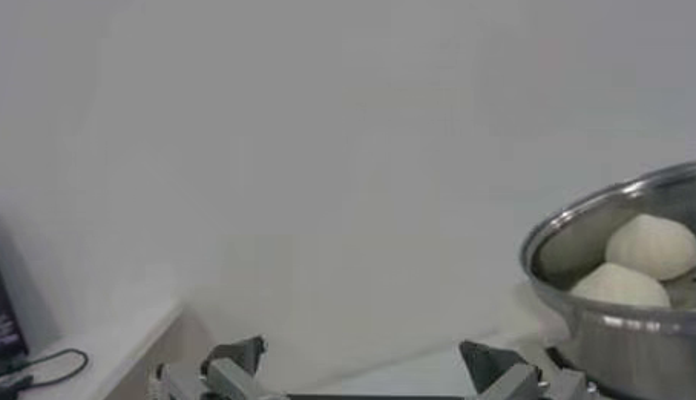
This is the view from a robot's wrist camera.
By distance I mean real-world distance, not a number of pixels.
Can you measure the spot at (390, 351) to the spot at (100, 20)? 63.3 cm
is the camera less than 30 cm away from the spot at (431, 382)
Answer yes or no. No
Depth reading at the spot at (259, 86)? 70.8 cm
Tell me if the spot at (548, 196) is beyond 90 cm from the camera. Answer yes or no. No
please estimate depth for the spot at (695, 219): 47.3 cm
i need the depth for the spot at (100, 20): 70.7 cm
